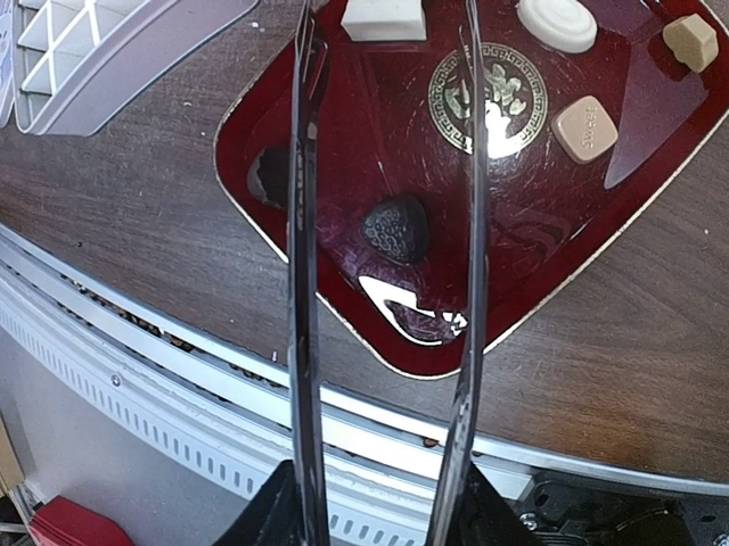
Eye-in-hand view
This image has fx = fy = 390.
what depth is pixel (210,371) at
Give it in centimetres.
23.1 centimetres.
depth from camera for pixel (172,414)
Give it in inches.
9.7 inches.
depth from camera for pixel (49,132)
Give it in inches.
7.1 inches.
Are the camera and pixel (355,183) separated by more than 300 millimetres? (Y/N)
N.
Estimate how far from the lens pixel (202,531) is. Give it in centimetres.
27.7 centimetres.
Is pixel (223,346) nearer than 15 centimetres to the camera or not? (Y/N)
N.
